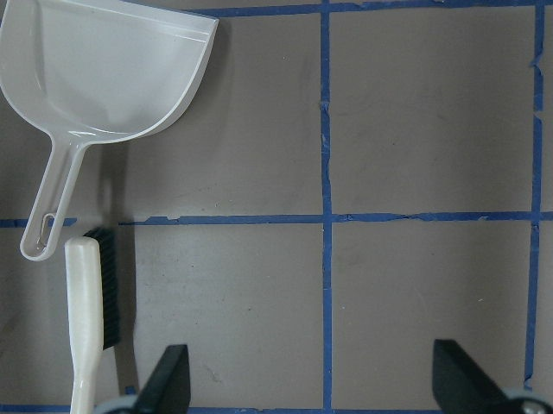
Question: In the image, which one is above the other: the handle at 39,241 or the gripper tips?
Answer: the handle at 39,241

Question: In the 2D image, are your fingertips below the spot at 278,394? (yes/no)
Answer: no

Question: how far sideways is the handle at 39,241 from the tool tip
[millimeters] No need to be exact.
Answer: left 253 millimeters

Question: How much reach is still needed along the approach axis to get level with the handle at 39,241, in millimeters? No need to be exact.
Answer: 243 millimeters

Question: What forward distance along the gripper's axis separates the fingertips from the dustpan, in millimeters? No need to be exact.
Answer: 327 millimeters

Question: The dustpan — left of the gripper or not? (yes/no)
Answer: yes

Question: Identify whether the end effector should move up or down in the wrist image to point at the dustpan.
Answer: up

